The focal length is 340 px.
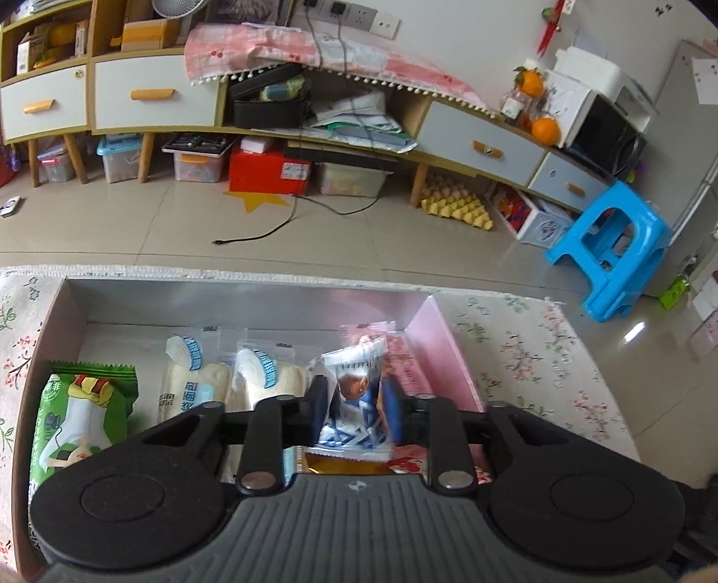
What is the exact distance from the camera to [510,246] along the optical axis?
112.2 cm

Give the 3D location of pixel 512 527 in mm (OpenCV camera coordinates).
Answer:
(27, 38, 43)

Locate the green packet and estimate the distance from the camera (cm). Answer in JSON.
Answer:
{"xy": [85, 412], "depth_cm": 10.6}

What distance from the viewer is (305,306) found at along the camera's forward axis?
0.695ft

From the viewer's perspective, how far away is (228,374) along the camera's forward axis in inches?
6.92

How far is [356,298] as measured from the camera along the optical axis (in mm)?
220

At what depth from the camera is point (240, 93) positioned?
0.65 metres

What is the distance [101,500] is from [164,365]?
153 millimetres

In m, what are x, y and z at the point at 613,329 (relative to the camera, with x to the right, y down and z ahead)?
(1.009, 0.096, 1.021)

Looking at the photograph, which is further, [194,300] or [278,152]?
[278,152]

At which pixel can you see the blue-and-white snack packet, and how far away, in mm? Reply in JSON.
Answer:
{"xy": [355, 403], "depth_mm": 137}

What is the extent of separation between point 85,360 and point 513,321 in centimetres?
36.4

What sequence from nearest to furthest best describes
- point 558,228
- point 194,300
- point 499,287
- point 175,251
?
point 194,300, point 175,251, point 499,287, point 558,228

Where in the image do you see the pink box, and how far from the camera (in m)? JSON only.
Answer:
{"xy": [441, 340], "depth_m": 0.217}

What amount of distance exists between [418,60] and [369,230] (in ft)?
1.76

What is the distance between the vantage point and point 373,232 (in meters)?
0.91

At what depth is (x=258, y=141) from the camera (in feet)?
2.62

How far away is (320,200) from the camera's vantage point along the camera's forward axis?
3.096 ft

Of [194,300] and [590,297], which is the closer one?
[194,300]

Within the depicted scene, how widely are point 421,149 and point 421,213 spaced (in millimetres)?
239
